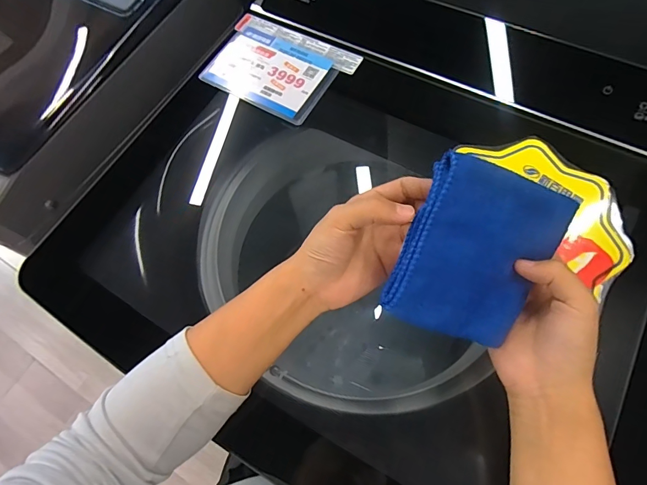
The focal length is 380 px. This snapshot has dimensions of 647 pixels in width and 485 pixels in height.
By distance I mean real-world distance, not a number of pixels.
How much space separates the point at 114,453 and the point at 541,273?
0.338m

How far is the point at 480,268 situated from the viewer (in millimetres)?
276

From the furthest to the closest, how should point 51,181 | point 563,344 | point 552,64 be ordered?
point 552,64, point 51,181, point 563,344

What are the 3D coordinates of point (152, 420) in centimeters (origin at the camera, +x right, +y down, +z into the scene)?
(-12.8, 13.4, 28.6)

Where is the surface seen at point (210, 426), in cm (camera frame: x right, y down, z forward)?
(-9.4, 15.4, 31.8)

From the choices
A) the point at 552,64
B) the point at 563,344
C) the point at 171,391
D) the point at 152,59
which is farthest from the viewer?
the point at 552,64

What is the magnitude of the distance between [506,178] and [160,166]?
16.05 inches

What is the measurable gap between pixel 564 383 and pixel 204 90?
49.6 cm

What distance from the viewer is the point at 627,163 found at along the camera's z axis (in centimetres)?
69.5

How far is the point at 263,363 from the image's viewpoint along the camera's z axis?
12.48 inches

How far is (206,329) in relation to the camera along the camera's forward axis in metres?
0.308

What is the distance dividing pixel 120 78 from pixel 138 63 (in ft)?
0.131

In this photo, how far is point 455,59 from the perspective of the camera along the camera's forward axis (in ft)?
2.774

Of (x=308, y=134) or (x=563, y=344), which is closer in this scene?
(x=563, y=344)

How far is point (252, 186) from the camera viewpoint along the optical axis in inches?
24.03

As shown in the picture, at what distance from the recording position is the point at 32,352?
147.3 centimetres

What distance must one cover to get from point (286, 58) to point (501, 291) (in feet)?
1.274

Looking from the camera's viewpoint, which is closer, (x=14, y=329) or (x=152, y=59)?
(x=152, y=59)

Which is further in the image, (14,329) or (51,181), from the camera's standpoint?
(14,329)

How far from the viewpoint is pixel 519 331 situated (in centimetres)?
29.6

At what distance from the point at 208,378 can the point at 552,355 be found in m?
0.251

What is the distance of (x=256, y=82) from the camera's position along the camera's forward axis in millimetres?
482

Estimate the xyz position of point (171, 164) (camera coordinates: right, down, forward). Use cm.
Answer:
(-20.5, -10.5, 51.3)
